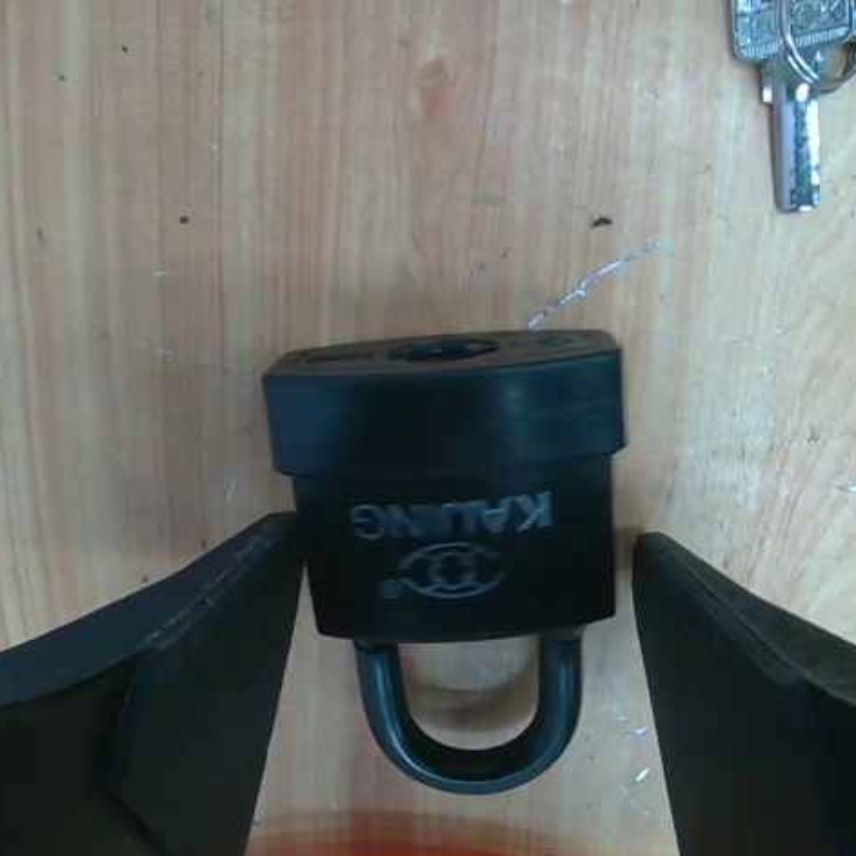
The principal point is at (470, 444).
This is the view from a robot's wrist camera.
Give the vector from the gripper fingertips to the black padlock in cm, in the camera frame with x right, y up, z forward. -> (-0.3, 2.0, -3.0)
